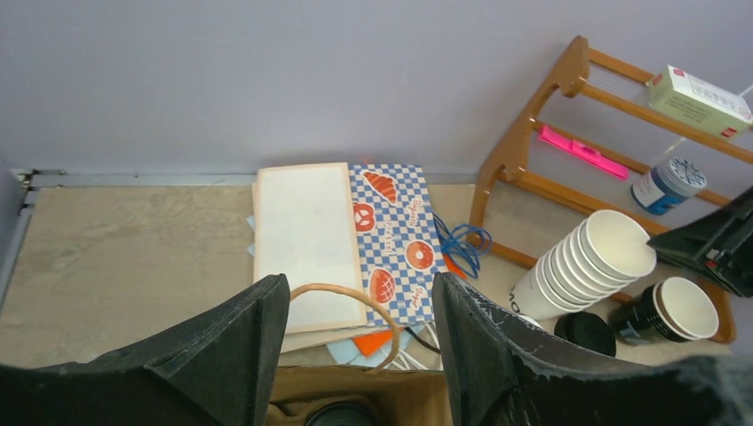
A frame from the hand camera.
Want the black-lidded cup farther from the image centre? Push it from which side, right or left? Left.
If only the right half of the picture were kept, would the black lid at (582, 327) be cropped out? No.
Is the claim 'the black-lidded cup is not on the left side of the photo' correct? Yes.
